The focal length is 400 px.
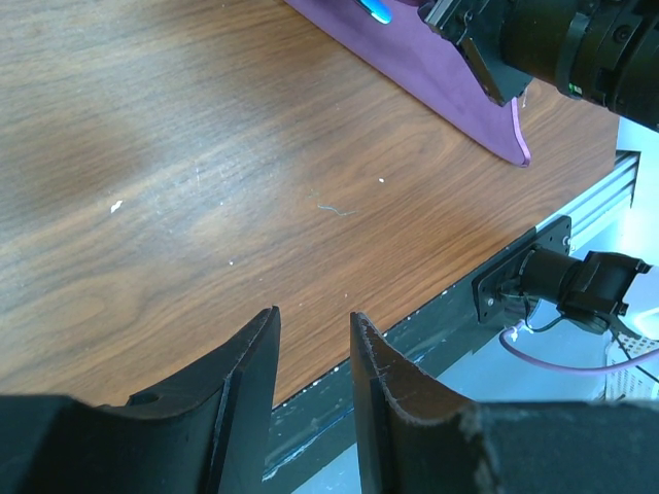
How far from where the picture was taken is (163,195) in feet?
0.86

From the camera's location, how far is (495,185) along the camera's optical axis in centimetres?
45.9

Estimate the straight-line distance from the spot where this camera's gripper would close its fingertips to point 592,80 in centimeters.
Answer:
14.4

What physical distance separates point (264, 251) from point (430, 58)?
22.1cm

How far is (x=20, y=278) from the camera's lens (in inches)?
9.16

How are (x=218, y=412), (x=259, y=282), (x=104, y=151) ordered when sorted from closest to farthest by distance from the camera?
(x=218, y=412) → (x=104, y=151) → (x=259, y=282)

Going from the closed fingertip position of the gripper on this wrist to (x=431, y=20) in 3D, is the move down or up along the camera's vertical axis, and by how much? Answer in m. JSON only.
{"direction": "up", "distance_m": 0.123}

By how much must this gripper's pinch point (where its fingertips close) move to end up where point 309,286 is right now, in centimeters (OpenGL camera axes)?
(-1.5, -0.7, -20.5)

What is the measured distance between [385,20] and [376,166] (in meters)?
0.11

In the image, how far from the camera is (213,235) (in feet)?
0.95

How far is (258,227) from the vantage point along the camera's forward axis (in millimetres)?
309

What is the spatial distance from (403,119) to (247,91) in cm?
14.5

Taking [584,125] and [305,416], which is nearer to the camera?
[305,416]

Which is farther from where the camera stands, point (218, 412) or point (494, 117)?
point (494, 117)

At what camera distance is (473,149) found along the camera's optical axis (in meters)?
0.42

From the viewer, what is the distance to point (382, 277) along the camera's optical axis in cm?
40.1

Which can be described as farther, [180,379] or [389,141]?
[389,141]

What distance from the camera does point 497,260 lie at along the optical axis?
1.655ft

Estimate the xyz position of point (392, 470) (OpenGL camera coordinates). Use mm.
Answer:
(8, -32, -58)

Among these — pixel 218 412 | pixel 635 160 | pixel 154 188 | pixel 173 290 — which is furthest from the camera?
pixel 635 160

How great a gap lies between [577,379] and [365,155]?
0.73 m

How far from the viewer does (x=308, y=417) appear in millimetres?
401

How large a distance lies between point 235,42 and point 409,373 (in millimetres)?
248

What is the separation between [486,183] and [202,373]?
0.42 metres

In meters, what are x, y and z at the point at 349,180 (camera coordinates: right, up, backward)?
(0.011, 0.059, -0.342)

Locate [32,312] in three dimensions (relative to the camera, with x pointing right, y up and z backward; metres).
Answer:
(-0.185, -0.038, -0.241)

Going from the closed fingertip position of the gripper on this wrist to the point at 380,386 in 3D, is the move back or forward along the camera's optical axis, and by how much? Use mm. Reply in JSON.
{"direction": "back", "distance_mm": 69}
